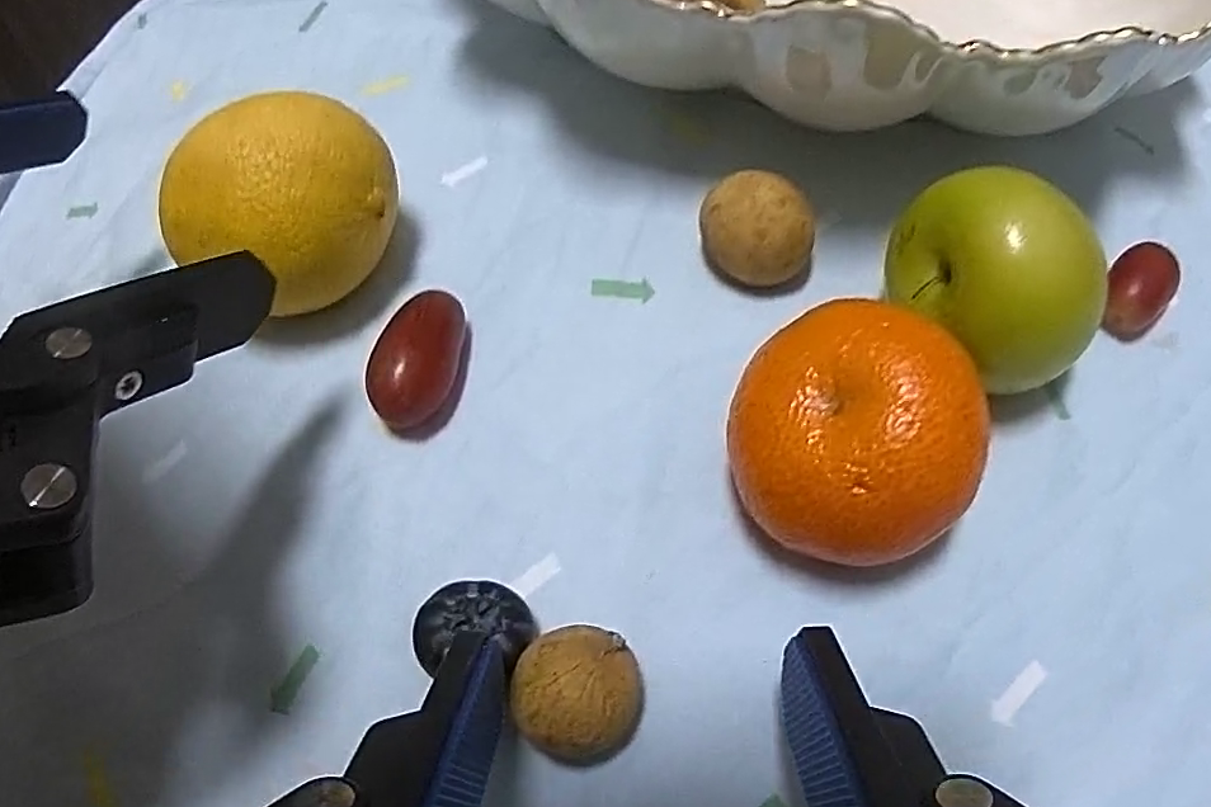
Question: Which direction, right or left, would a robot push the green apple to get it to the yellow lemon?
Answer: left

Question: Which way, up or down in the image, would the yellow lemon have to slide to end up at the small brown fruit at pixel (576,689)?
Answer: down

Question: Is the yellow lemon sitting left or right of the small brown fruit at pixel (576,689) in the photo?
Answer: left

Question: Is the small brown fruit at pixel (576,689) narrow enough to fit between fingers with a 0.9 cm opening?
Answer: no

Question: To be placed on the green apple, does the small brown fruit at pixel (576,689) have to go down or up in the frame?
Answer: up

